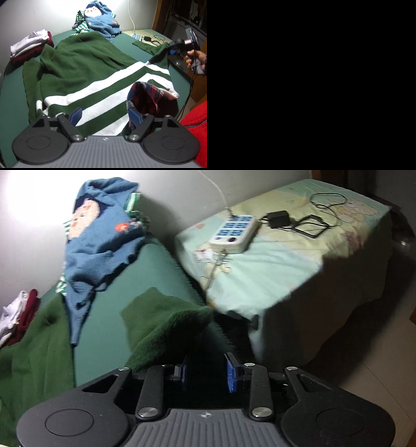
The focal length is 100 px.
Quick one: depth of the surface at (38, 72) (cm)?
30.2 cm.
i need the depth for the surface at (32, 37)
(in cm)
36.5 cm.
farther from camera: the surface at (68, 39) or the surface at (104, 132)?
The surface at (68, 39).
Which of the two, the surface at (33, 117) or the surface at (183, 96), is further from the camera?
The surface at (183, 96).
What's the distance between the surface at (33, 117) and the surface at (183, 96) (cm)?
46.8 cm.
